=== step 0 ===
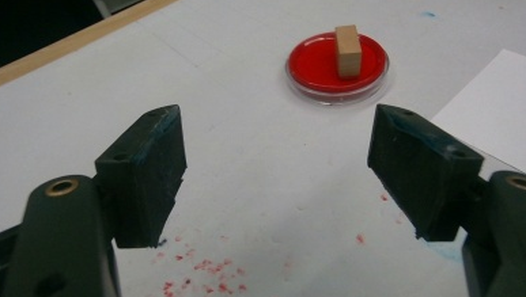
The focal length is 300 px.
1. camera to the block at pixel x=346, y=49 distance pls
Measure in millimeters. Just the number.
202
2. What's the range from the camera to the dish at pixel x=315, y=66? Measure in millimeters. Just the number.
236
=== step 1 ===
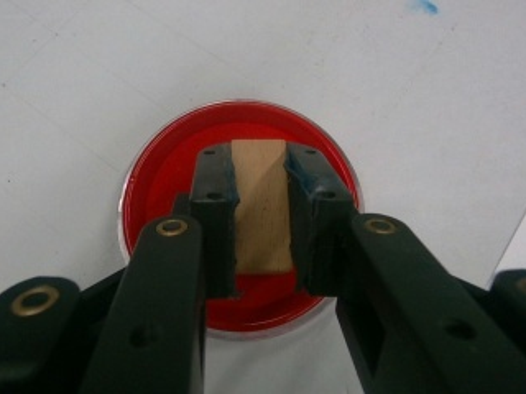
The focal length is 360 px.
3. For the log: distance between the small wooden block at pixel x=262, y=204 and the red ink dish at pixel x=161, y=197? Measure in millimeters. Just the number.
36
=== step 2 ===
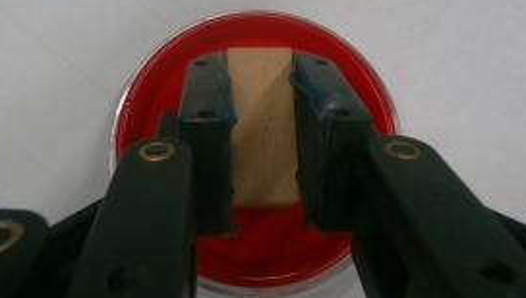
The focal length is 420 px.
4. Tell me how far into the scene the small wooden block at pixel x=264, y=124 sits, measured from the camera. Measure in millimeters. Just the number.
99
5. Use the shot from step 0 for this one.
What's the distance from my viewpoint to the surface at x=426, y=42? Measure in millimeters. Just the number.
252
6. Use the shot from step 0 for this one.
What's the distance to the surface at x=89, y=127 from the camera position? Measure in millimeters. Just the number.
252
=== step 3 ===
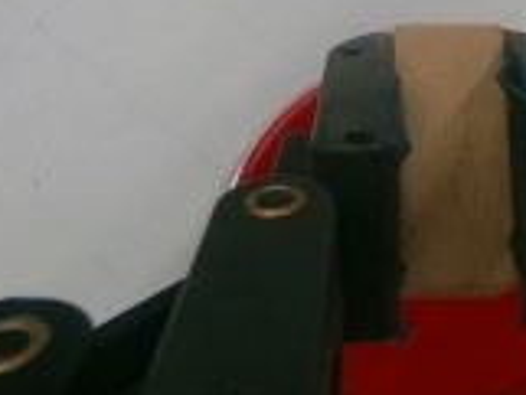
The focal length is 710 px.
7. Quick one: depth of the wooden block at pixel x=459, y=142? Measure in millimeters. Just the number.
96
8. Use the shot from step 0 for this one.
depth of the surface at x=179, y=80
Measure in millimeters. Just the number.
274
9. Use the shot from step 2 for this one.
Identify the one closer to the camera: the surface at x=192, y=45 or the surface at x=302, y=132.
surface at x=302, y=132
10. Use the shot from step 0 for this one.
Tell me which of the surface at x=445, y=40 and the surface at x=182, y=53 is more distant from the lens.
surface at x=182, y=53
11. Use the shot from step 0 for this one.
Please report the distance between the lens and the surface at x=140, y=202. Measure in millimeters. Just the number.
76
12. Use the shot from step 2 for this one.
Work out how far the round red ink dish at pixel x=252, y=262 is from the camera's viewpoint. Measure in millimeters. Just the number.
109
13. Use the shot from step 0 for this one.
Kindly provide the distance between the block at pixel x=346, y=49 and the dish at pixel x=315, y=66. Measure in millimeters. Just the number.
38
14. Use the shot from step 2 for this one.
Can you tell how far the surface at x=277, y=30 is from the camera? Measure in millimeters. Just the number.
122
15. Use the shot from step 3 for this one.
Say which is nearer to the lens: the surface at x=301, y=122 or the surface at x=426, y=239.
surface at x=426, y=239
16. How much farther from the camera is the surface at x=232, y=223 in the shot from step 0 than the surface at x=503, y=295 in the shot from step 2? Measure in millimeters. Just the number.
125
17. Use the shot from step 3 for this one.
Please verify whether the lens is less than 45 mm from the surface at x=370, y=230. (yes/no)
No.
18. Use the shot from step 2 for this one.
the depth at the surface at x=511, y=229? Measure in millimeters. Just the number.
74
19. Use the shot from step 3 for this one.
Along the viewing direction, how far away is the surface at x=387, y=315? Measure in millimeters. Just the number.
87
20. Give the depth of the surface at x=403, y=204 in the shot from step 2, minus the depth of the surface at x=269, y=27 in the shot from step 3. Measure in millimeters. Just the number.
-102
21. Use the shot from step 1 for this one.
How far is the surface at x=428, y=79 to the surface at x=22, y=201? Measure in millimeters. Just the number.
164
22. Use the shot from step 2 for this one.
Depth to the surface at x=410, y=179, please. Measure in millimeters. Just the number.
72
